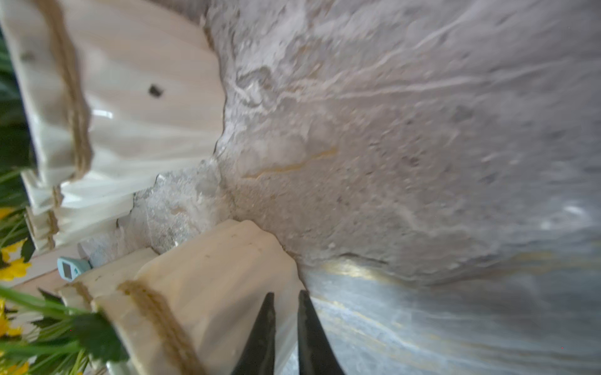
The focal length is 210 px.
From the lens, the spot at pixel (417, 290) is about 3.6 in away.
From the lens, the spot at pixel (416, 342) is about 3.8 in away.
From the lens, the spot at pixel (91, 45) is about 3.3 in away.
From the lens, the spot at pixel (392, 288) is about 3.9 in away.
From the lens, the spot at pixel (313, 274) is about 4.9 in away.
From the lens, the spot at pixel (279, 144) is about 4.7 in away.
